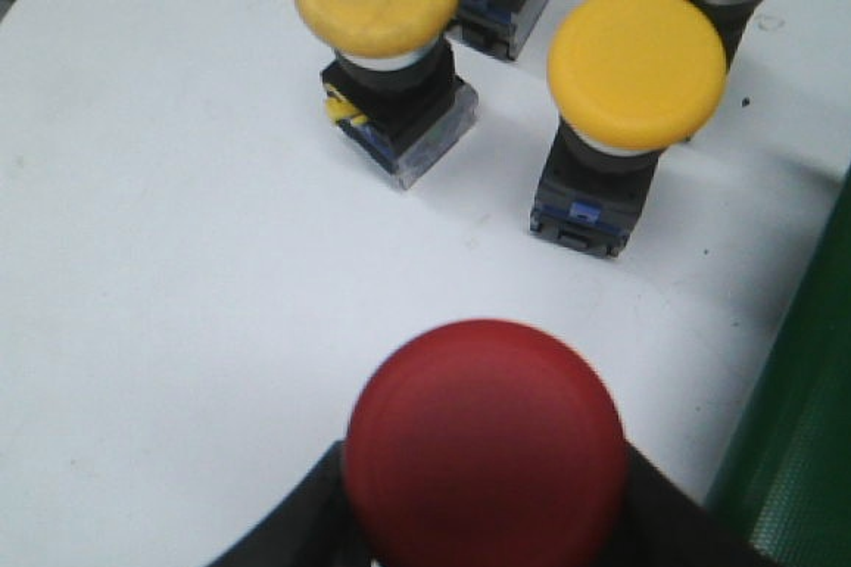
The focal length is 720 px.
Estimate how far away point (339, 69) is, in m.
0.20
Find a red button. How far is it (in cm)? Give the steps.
Pixel: (486, 455)
Edges: (362, 528), (612, 403)
Size in pixels = √((612 − 362)² + (528 − 403)²) = 280 px
Physical size ≈ 3.9 cm
Distance = focal length × physical size ÷ size in pixels = 720 × 3.9 ÷ 280 = 10.0 cm
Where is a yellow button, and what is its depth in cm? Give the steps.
Pixel: (636, 69)
Edges: (548, 75), (725, 75)
Size in pixels = 725 − 548 = 177 px
Physical size ≈ 3.8 cm
Distance = focal length × physical size ÷ size in pixels = 720 × 3.8 ÷ 177 = 15.5 cm
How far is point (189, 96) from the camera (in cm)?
24.0
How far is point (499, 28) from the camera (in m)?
0.23
